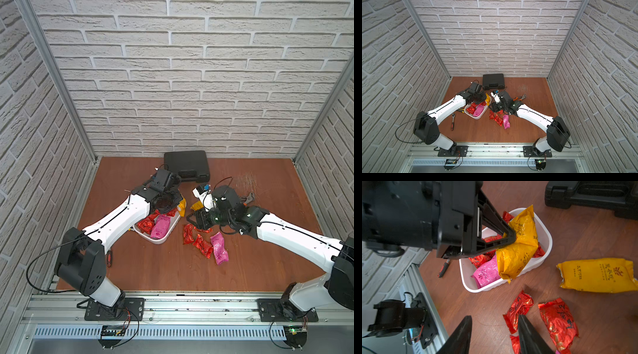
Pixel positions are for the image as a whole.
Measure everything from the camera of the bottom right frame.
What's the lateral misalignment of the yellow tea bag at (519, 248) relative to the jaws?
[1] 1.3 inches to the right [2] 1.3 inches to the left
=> [1]
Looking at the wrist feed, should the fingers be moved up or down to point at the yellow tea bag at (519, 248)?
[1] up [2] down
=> [1]
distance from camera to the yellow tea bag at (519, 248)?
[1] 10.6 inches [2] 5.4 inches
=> [2]
